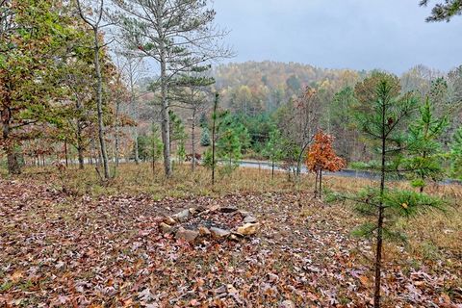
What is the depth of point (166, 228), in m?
5.857
